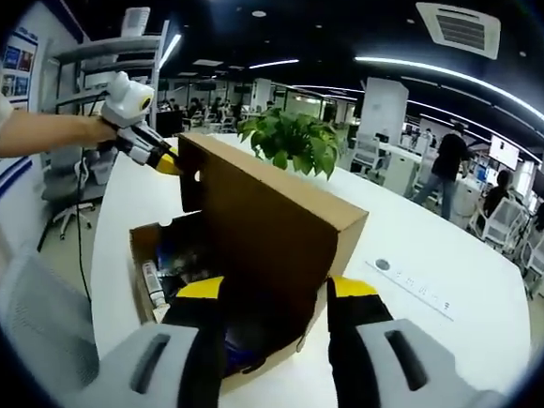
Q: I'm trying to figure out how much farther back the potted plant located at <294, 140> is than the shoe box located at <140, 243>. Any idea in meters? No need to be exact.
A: 0.3m.
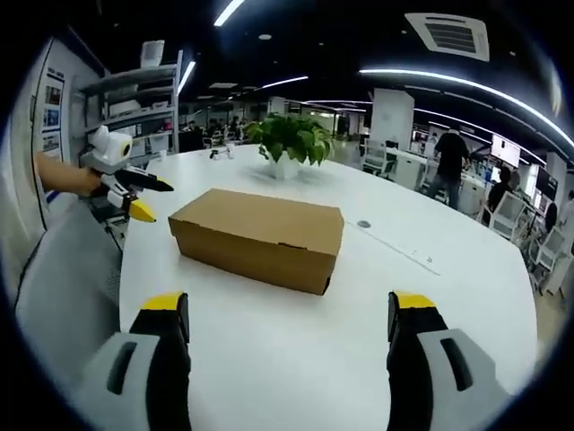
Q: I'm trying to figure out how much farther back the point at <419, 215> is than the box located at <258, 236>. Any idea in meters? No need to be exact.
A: 0.3m.
